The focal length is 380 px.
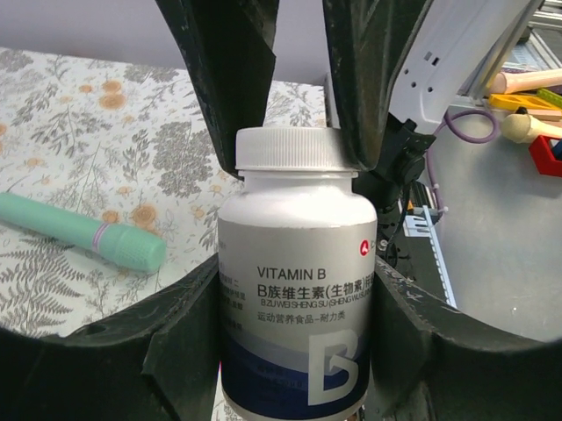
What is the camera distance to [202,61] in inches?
4.33

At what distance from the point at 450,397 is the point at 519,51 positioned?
108.2 cm

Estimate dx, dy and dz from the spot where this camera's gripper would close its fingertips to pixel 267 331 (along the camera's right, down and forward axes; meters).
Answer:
(-0.010, 0.013, -0.046)

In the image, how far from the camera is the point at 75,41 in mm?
701

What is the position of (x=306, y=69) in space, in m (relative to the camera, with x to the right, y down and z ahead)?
(0.051, -0.271, 0.726)

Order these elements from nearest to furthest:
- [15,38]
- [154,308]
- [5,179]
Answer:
[154,308], [5,179], [15,38]

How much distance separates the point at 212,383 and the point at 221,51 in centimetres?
10.2

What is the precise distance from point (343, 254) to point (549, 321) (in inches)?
18.63

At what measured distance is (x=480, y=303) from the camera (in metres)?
0.45

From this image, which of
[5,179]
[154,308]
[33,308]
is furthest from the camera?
[5,179]

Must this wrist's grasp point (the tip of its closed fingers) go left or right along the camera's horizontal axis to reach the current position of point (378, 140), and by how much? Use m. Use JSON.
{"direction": "right", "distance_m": 0.021}

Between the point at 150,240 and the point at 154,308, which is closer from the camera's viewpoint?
the point at 154,308

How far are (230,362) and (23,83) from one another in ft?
2.25

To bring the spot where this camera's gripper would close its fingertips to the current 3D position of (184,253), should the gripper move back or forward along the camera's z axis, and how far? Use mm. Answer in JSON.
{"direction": "forward", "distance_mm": 303}

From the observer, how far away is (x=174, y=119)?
1.967 ft

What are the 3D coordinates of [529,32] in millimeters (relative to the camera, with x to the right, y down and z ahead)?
(632, -455, 922)

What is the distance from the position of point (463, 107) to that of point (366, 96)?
70.9 centimetres

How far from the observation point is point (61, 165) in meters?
0.52

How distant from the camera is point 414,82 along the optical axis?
0.39 m

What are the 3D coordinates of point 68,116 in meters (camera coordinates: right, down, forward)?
(-0.318, -0.141, 0.580)

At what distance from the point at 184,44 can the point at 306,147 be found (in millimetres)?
47

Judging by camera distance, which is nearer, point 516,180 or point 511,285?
point 511,285

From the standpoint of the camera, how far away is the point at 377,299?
0.11m

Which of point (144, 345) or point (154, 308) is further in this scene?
point (154, 308)

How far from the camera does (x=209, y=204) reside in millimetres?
502

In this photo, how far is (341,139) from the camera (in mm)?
104

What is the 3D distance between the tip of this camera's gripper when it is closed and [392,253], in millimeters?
346
